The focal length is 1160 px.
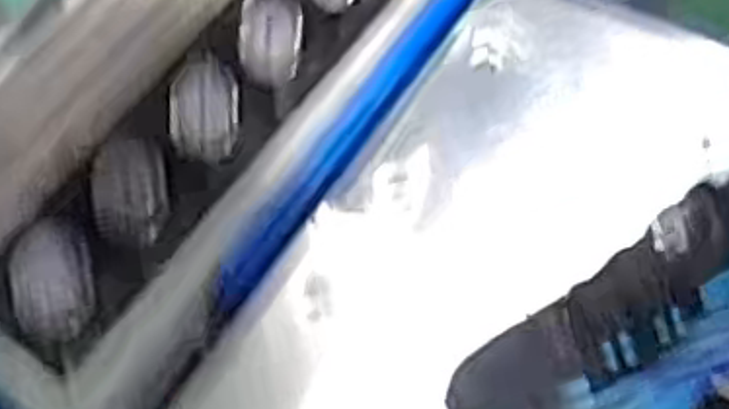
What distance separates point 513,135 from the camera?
0.793 m

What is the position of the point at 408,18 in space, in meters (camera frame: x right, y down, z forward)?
(0.035, -0.146, 0.910)

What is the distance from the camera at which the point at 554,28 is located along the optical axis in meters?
0.818

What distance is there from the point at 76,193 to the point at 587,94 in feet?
1.157

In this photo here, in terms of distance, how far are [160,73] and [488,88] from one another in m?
0.223

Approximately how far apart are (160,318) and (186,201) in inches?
3.23

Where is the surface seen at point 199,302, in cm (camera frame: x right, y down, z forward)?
(-11.4, 6.8, 80.9)

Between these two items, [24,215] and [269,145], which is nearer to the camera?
[24,215]

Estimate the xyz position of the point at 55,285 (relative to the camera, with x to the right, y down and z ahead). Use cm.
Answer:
(-19.8, 5.2, 75.8)

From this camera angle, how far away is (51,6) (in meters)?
0.523

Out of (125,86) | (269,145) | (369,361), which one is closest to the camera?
(369,361)

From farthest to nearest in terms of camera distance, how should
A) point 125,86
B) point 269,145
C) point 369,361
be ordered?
point 269,145, point 125,86, point 369,361

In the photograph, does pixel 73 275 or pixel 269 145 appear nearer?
pixel 73 275

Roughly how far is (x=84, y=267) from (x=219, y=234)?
0.318ft

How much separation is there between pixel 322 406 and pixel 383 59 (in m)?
0.320

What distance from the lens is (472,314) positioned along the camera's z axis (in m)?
0.727

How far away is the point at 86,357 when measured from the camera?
76.1 cm

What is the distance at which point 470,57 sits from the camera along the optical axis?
0.808 metres

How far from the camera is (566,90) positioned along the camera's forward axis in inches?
31.69

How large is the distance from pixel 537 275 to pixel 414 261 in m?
0.080

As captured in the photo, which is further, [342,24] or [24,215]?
[342,24]

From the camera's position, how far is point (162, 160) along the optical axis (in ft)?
2.617

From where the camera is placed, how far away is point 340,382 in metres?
0.685
